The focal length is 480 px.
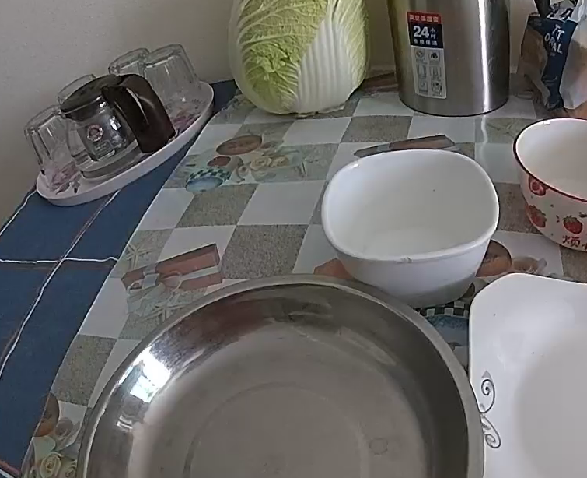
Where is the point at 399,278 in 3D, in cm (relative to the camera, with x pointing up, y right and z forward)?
(-2.3, 6.2, 27.6)

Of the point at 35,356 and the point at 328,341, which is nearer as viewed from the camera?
the point at 328,341

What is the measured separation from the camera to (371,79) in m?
0.59

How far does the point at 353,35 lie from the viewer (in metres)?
0.47

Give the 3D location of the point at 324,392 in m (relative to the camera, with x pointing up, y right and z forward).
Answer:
(-0.093, 0.018, 0.279)

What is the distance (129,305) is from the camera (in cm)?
38.9

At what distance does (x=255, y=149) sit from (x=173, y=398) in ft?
0.97

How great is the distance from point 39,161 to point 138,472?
0.50 metres

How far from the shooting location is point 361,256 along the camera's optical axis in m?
0.27

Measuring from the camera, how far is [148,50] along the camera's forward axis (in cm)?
65.9

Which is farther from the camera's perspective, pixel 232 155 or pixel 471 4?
pixel 232 155

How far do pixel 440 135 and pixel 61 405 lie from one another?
1.384 ft

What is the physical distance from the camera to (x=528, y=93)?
50.1 centimetres

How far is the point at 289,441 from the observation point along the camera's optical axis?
0.26 meters

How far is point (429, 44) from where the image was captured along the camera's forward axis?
443 millimetres

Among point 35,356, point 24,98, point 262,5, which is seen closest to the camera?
point 35,356

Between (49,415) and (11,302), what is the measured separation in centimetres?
18.5

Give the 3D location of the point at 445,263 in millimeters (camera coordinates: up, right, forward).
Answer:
(-12, 86, 262)

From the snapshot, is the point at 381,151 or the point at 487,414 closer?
the point at 487,414

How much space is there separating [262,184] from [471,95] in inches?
9.24

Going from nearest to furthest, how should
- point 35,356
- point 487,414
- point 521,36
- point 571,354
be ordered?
point 487,414
point 571,354
point 35,356
point 521,36

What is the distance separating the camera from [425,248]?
34.2cm

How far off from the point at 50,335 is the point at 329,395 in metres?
0.27
